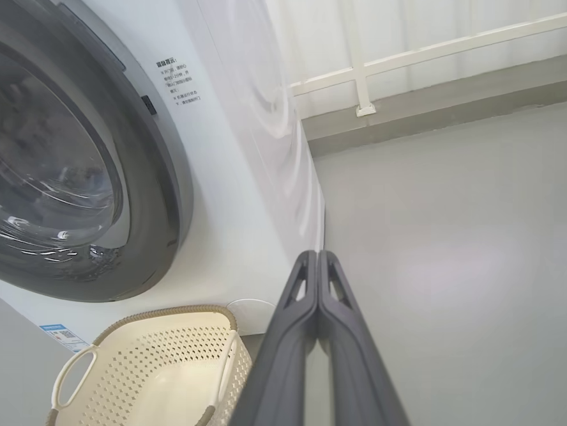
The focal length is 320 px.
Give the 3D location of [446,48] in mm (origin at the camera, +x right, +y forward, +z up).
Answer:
(567, 1082, 576)

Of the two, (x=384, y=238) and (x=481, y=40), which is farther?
(x=481, y=40)

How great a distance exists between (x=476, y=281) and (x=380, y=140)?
719 millimetres

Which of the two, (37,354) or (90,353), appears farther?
(37,354)

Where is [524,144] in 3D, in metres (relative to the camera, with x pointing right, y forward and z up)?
(0.701, 0.868, 0.201)

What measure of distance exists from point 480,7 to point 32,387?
1.70 m

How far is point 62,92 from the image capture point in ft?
1.10

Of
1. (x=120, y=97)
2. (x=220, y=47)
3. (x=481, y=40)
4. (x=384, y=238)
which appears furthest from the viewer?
(x=481, y=40)

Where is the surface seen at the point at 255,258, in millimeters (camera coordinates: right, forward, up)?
(-44, 482, -71)

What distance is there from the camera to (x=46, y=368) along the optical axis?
0.76m

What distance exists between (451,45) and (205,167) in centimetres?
109.6

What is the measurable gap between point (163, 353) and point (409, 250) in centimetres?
56.9

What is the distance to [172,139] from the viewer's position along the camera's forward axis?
14.59 inches

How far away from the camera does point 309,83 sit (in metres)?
1.21

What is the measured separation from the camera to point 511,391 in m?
0.40

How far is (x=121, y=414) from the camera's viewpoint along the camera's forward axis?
56.3 cm

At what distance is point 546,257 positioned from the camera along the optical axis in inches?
21.97

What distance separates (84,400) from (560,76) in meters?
1.55

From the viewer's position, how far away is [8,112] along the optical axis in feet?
1.32

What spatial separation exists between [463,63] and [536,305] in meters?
1.05

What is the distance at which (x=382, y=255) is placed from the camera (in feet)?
2.33

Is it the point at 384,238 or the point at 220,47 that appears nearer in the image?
the point at 220,47

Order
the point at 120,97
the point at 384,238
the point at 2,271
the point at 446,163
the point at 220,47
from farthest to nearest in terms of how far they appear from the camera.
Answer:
1. the point at 446,163
2. the point at 384,238
3. the point at 2,271
4. the point at 220,47
5. the point at 120,97
